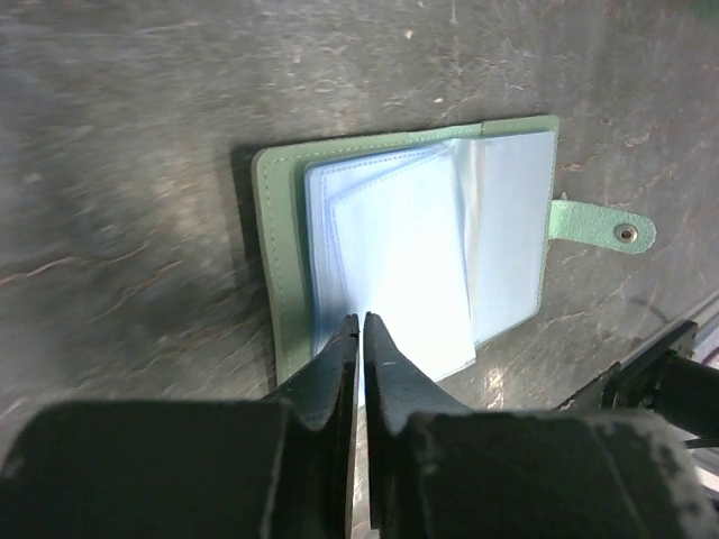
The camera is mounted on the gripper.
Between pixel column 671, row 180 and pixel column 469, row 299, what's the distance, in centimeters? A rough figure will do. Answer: 25cm
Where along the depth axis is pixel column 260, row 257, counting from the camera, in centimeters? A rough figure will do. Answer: 13cm
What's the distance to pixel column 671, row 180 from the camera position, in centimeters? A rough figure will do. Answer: 34cm
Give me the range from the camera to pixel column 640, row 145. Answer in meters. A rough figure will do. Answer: 0.29m
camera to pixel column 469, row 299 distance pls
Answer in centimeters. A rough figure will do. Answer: 19cm
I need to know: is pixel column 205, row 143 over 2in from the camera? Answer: Yes
